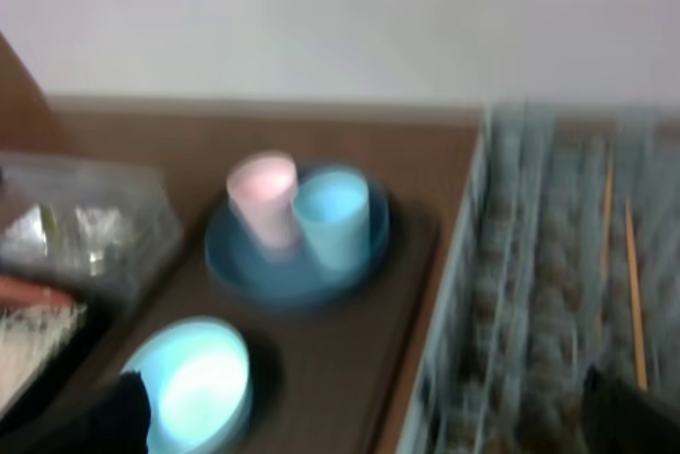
Relative to the jaws, the side-to-side position of the blue plate at x=287, y=281 is 76 millimeters to the left.
Compared with the jaws, the light blue cup at x=189, y=362 is off to the left.
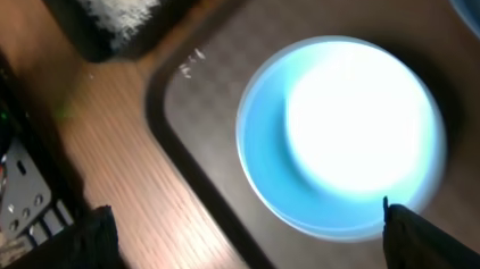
Relative to the jaws, the side-to-side position of the light blue cup at x=338, y=217 is 61 millimeters to the right.
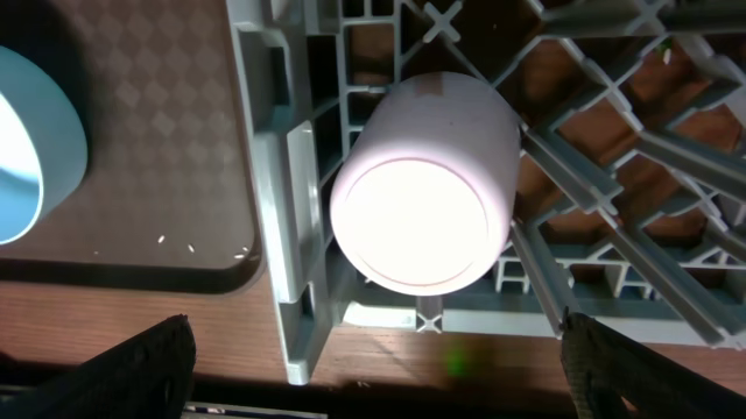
Relative to the jaws, the side-to-side position of the white cup at x=423, y=193 is 16 millimeters to the right.
